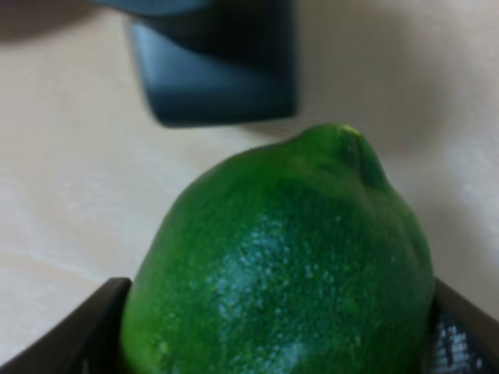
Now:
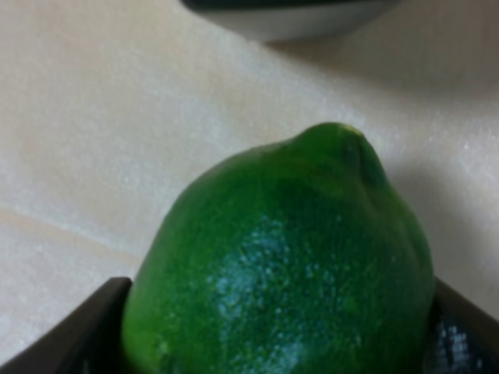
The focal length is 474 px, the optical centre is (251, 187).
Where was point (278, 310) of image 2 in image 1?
moved
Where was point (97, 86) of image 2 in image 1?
[103, 154]
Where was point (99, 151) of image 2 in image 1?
[104, 206]
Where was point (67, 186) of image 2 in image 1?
[77, 235]
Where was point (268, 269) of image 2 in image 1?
moved
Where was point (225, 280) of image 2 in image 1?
moved
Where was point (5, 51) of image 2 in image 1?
[30, 129]
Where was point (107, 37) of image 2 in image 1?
[112, 117]
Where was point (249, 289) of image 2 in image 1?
moved
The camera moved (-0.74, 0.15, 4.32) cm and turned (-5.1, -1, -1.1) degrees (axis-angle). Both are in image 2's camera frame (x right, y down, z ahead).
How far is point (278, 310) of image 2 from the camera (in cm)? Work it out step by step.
Match in image 1: it moved, so can't triangulate
Estimated depth ≈ 7.7 cm
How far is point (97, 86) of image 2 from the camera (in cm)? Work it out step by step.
Match in image 1: (103, 154)
Lens distortion: small
Without the rotation = (103, 154) rotated by (5.1, 1, 1.1) degrees = (112, 109)
Disparity in y = 109 - 86 = 23 px
Pixels from centre = 109 - 187 = -78 px
Depth = (focal length × move down - pixels from centre × move ahead) / disparity = (474 × 0.15 - (-78) × 4.32) / 23 = (71.1 - (-336.96)) / 23 = 408.06 / 23 = 17.7 cm
